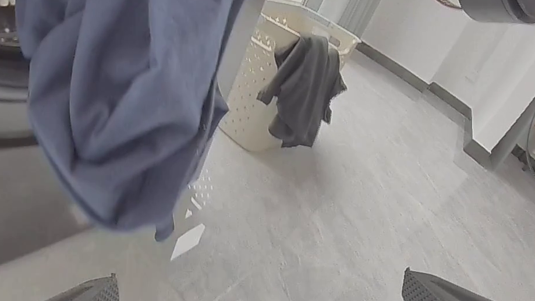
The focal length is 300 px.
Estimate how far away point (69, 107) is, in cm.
15.3
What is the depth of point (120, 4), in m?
0.140
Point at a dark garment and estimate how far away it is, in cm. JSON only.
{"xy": [301, 89], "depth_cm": 64.0}
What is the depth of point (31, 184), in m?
0.320
